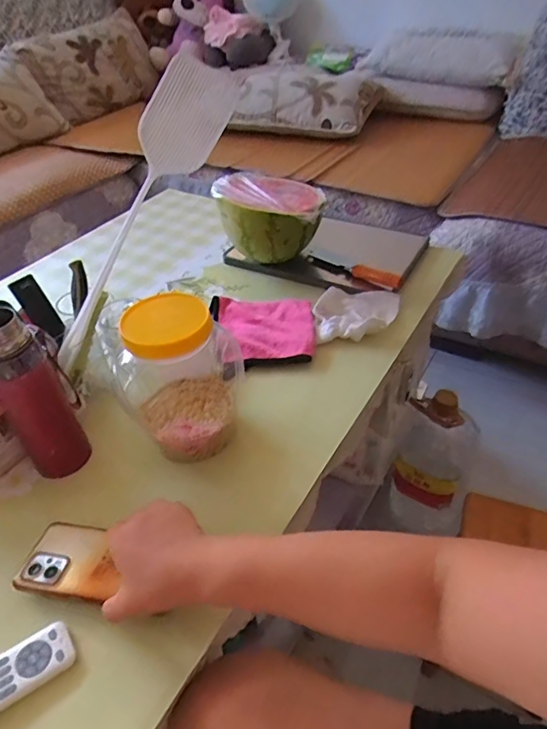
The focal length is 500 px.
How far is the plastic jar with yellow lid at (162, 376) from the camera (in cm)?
59.5
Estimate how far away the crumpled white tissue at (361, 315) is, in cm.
81.3
